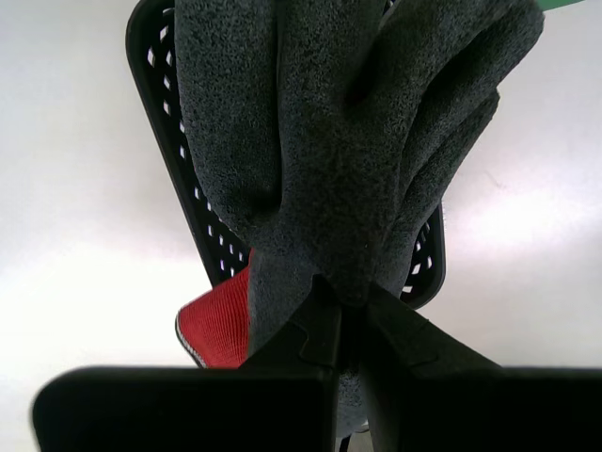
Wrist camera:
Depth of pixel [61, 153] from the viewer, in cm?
23.7

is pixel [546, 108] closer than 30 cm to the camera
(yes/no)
Yes

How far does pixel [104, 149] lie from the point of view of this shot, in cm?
23.5

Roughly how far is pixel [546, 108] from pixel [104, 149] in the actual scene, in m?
0.279

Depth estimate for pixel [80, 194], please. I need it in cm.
24.8

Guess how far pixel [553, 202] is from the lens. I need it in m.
0.248

